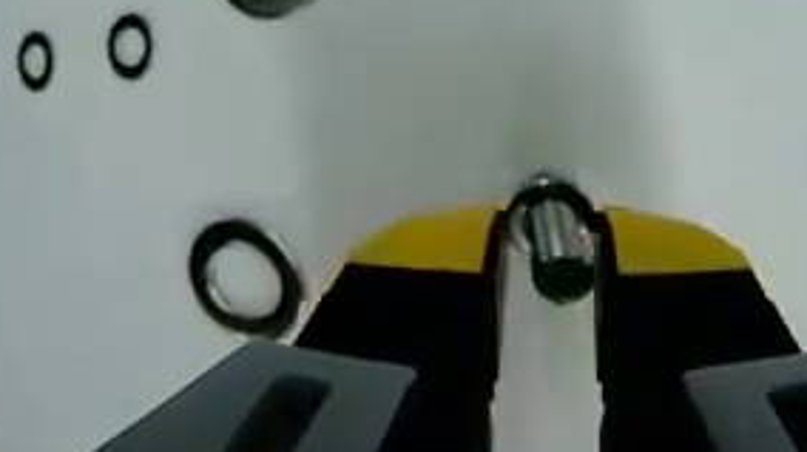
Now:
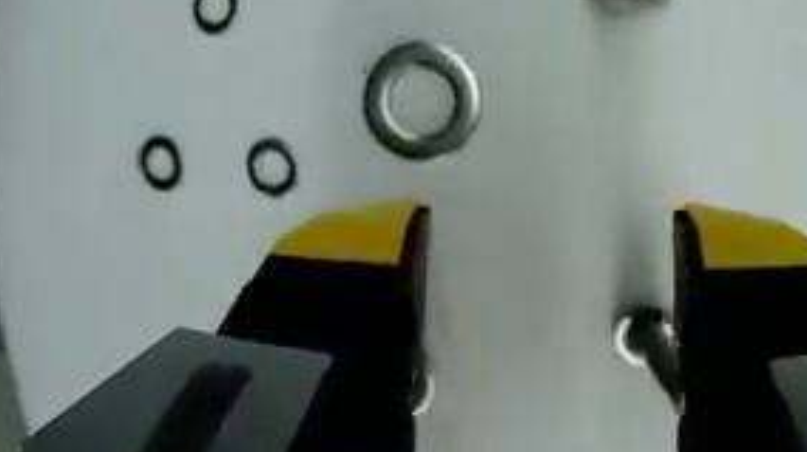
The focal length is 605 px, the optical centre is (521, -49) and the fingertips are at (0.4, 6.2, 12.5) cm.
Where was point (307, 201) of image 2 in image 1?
[163, 77]
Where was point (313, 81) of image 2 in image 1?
out of view
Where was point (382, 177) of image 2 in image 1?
[234, 40]
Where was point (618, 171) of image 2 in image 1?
[498, 24]
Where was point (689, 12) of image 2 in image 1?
out of view
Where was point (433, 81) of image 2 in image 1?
out of view
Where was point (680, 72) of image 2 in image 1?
out of view
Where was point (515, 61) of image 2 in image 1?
out of view
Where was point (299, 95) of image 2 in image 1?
out of view
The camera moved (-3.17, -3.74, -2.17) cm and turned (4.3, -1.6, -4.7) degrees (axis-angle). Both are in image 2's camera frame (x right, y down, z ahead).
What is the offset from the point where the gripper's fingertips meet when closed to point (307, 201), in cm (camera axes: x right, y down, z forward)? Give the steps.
Match in image 1: (163, 77)
Lens distortion: too large to triangulate
Depth by eye ~ 16.4 cm
Right of the camera ~ -6.5 cm
Down from the camera ~ 7.6 cm
Offset = (right, down, depth) - fingertips = (-6.5, 7.6, 16.4) - (0.4, 6.2, 12.5) = (-6.9, 1.4, 3.9) cm
Between the fingers? no
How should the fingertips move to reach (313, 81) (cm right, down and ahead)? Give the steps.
Match in image 1: out of view, so can't triangulate
Depth by eye ~ 17.6 cm
Right of the camera ~ -6.4 cm
Down from the camera ~ 4.0 cm
Offset = (right, down, depth) - fingertips = (-6.4, 4.0, 17.6) - (0.4, 6.2, 12.5) = (-6.8, -2.2, 5.1) cm
Between the fingers? no
